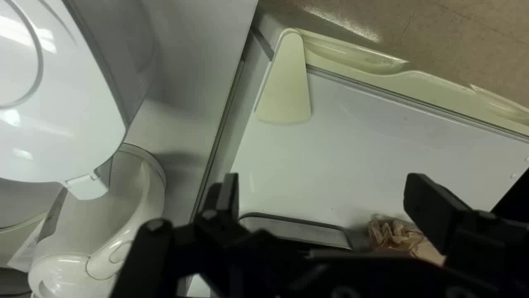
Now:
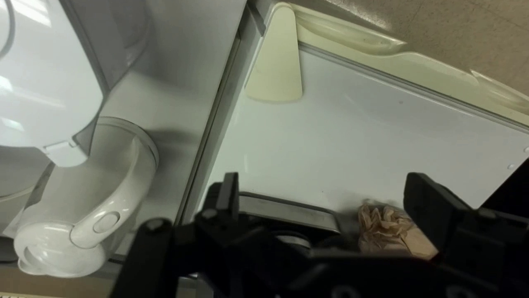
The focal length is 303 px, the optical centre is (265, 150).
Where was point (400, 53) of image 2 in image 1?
[403, 72]
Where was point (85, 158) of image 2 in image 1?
[106, 190]
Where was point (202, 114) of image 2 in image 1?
[208, 135]
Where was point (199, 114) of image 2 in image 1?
[206, 135]
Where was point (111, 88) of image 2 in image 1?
[132, 120]
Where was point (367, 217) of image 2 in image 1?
[378, 232]
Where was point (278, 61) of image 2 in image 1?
[287, 84]
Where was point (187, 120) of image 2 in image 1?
[193, 142]
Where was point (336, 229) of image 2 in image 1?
[348, 246]
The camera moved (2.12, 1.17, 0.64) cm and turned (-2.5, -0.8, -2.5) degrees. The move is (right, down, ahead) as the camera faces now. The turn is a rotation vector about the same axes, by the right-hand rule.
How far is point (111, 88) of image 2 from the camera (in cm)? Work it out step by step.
In image 1: (132, 120)
Lens distortion: small
Without the rotation = (132, 120) rotated by (2.5, 0.8, 2.5) degrees = (138, 101)
Shift in x = 138 - 111 = 27 px
Pixels from centre = 138 - 265 = -127 px
Depth = (focal length * move right - pixels from centre * move ahead) / shift = (303 * 2.12 - (-127) * 0.64) / 27 = (642.36 - (-81.28)) / 27 = 723.64 / 27 = 26.8 cm
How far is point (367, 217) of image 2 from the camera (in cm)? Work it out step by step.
In image 1: (378, 232)
Lens distortion: small
Without the rotation = (378, 232) rotated by (2.5, 0.8, 2.5) degrees = (378, 223)
Shift in x = 378 - 367 = 11 px
Pixels from centre = 378 - 265 = 113 px
Depth = (focal length * move right - pixels from centre * move ahead) / shift = (303 * 2.12 - 113 * 0.64) / 11 = (642.36 - 72.32) / 11 = 570.04 / 11 = 51.8 cm
